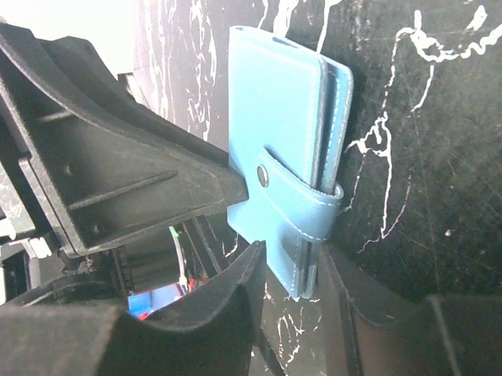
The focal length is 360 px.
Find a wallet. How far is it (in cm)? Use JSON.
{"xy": [289, 85], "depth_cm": 12.5}
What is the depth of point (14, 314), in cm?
3.4
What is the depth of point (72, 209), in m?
0.158
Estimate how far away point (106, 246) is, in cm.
16.9
